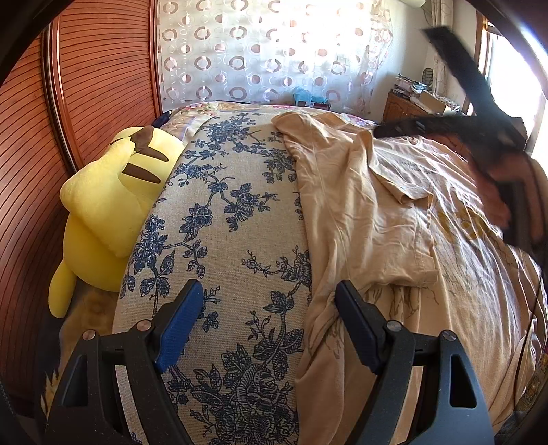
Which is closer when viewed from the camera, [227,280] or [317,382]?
[317,382]

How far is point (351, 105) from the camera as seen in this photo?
175.0cm

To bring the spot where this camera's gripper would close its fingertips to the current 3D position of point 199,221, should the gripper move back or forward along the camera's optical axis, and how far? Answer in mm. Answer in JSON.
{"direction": "forward", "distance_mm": 22}

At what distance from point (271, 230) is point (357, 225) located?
0.065 meters

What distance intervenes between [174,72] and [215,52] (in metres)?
0.421

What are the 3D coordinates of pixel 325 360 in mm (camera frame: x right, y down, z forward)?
(28, 65, 89)

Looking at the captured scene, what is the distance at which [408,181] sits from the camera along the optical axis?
210 mm

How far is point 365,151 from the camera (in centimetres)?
21.4

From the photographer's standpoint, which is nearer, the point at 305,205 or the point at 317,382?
the point at 317,382

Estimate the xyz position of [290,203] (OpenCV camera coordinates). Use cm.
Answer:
(1.8, -2.3, 17.4)

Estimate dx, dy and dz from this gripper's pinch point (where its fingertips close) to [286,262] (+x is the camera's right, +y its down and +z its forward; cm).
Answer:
(1.1, -1.4, 0.5)

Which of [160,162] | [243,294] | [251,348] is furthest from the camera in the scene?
[160,162]

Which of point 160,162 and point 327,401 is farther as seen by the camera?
point 160,162

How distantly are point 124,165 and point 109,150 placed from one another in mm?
46

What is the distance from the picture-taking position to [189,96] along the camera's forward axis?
5.240 ft

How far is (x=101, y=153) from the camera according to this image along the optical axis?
524mm

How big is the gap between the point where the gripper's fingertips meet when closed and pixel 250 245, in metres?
0.029

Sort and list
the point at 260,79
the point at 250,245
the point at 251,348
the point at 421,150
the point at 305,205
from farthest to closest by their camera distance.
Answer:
the point at 260,79, the point at 421,150, the point at 305,205, the point at 250,245, the point at 251,348

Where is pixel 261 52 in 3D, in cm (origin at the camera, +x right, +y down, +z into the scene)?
(-6.5, -155.1, 136.2)

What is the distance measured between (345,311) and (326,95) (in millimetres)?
2146

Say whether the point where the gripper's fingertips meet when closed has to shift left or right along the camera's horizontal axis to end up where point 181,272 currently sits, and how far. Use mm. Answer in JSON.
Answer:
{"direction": "left", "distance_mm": 54}

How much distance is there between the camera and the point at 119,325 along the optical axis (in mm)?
94

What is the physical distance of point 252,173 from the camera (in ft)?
0.652

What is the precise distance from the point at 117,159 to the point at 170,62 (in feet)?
6.007

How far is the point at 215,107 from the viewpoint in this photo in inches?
42.82

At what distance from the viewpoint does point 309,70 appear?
4.970 ft

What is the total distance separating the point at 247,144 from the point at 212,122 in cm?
9.6
